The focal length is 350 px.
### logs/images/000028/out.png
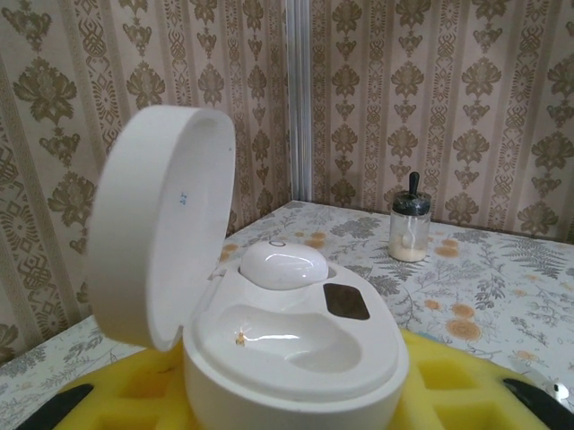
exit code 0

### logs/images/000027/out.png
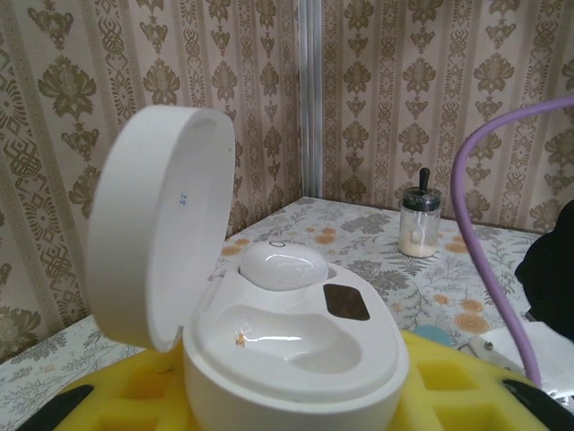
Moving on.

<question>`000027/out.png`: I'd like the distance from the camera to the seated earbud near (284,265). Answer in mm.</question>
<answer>79</answer>
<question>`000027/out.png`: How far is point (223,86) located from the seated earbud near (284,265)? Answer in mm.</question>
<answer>636</answer>
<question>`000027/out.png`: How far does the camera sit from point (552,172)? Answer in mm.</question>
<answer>668</answer>
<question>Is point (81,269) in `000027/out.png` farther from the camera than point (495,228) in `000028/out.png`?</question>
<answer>nope</answer>
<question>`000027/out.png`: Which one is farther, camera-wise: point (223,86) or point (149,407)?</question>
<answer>point (223,86)</answer>
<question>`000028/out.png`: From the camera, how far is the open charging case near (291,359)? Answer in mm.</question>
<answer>56</answer>
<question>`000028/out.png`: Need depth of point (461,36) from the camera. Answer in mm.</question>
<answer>668</answer>
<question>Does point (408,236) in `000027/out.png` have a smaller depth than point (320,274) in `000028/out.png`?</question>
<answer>nope</answer>
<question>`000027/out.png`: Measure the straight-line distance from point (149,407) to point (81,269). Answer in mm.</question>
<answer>498</answer>
